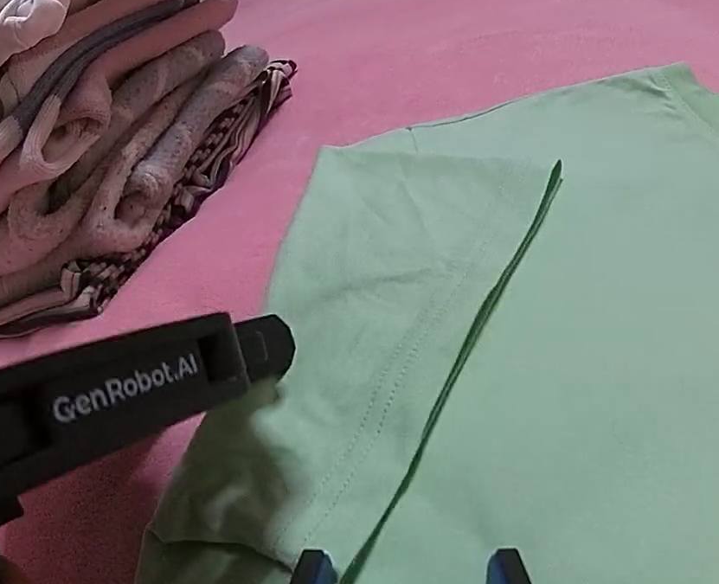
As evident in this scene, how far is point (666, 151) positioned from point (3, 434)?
0.233 meters

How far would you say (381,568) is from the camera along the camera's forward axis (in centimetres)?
11.4

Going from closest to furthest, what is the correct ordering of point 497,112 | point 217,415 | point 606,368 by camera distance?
point 606,368
point 217,415
point 497,112

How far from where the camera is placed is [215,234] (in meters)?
0.281

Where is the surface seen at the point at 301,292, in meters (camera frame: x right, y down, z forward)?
(-0.021, 0.000, 0.191)

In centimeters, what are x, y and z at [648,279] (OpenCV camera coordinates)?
(8.8, -0.8, 14.9)

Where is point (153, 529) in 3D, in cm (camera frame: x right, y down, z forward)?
(-6.4, 6.8, 14.1)

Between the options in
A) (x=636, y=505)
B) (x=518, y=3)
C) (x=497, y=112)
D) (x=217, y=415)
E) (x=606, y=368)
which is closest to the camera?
(x=636, y=505)

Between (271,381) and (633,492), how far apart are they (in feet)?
0.365

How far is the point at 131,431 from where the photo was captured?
3.31 inches

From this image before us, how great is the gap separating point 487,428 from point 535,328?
36 mm

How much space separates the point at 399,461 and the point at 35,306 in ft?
0.910

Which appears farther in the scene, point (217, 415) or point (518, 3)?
point (518, 3)

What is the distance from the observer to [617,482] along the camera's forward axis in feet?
0.359

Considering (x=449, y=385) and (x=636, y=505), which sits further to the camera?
(x=449, y=385)

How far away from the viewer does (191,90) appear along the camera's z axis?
346 millimetres

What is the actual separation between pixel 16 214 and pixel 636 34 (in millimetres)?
400

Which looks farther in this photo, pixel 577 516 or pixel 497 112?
pixel 497 112

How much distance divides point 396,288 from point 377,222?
39 mm

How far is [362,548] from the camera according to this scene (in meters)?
0.120

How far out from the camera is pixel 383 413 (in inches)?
5.70

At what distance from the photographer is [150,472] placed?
17.2 cm

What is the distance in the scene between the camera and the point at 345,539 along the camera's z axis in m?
0.122
